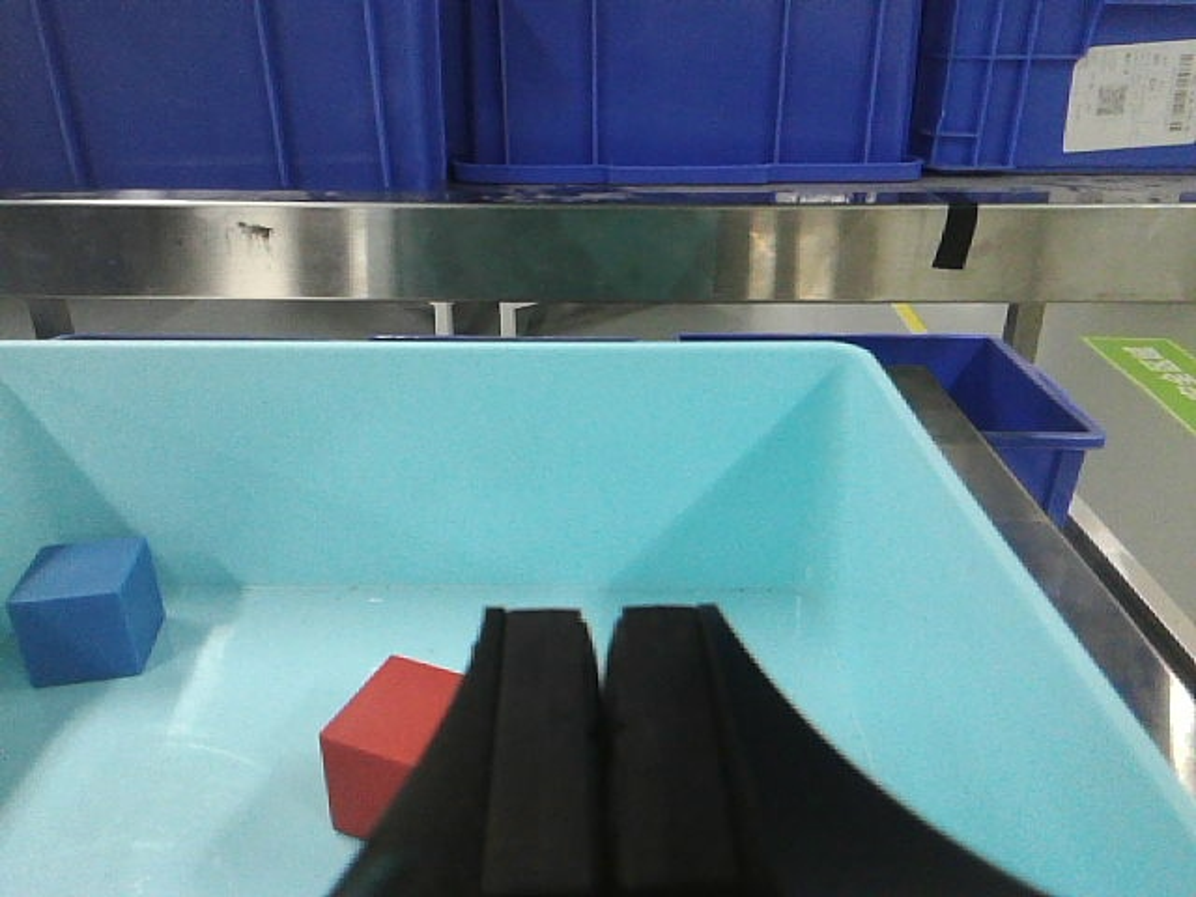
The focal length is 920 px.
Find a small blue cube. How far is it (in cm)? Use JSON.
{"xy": [85, 606], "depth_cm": 30.5}
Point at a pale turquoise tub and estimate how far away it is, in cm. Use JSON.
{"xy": [785, 469], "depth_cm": 34.3}
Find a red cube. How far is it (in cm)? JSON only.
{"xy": [378, 767], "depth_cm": 24.2}
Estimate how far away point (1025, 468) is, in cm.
118.3
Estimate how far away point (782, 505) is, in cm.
34.9
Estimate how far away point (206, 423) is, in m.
0.34
